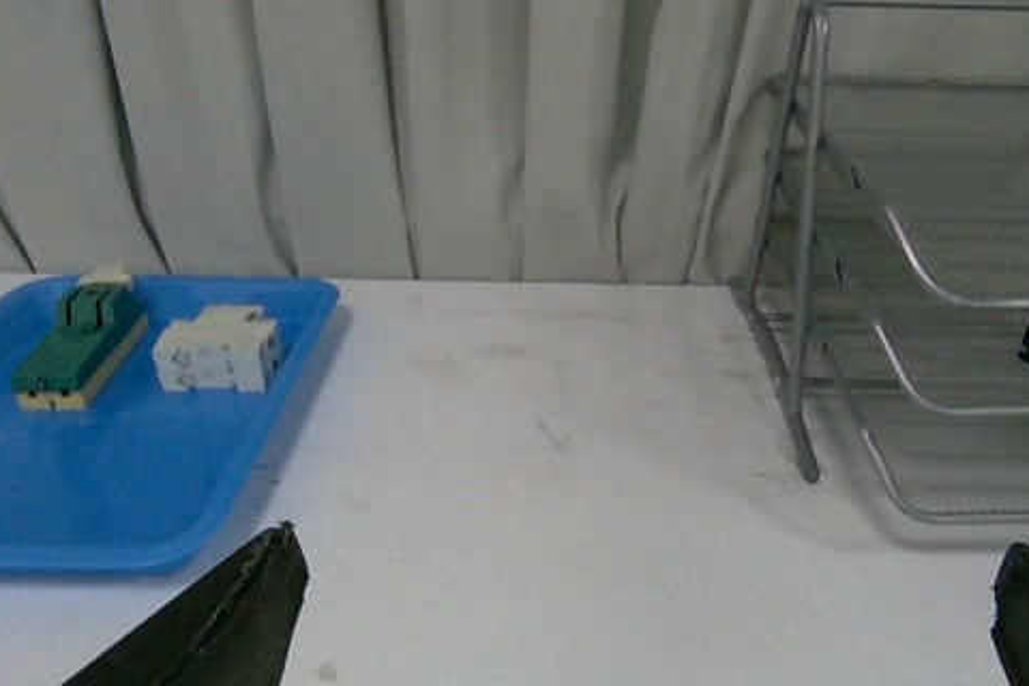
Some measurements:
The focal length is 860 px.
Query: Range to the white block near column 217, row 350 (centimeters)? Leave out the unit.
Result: 58.2
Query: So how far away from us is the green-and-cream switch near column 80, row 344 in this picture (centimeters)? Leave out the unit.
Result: 59.0
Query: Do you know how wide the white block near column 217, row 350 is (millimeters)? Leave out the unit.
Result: 85
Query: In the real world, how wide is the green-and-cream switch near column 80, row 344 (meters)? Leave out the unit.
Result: 0.054
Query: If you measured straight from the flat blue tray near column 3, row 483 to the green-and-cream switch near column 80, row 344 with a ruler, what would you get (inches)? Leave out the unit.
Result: 4.5
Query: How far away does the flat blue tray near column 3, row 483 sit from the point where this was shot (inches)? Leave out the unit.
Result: 20.2
